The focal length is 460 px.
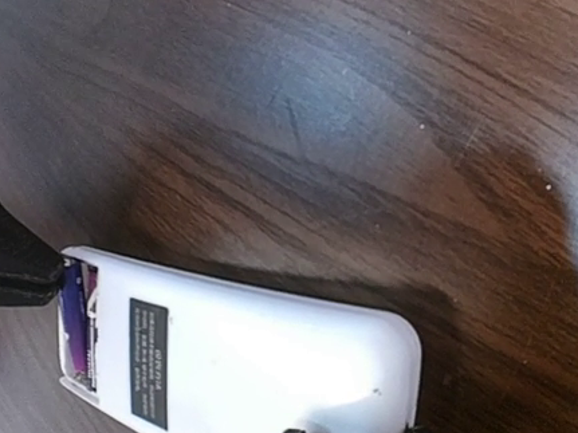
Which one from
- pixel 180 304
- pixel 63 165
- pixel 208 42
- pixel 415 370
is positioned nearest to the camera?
pixel 415 370

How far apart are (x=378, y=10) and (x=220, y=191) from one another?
0.225 feet

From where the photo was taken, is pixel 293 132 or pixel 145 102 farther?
pixel 145 102

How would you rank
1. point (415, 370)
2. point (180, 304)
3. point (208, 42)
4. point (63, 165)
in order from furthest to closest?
point (63, 165), point (208, 42), point (180, 304), point (415, 370)

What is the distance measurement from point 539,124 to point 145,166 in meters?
0.124

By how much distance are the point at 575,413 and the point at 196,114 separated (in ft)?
0.445

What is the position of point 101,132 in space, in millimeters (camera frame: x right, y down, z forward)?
(-75, -33, 170)

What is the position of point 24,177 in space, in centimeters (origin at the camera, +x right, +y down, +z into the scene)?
(-13.5, -1.9, 20.6)

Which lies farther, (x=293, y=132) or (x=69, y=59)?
(x=69, y=59)

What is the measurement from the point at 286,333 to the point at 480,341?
0.044 metres

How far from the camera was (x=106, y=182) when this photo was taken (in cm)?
16.5

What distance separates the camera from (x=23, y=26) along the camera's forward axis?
230 mm

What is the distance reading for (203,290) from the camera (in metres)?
0.112

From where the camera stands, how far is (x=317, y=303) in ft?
0.332

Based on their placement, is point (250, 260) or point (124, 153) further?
point (124, 153)

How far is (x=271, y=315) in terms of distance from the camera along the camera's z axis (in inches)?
3.95

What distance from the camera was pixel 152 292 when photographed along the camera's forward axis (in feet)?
0.392

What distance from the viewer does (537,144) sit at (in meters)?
0.090

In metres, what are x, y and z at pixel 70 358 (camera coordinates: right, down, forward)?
(-0.078, 0.049, 0.143)

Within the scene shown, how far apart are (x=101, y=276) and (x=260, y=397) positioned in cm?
6.4

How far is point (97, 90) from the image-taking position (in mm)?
174

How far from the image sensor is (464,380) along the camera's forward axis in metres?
0.095

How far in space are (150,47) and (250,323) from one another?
11.2 cm
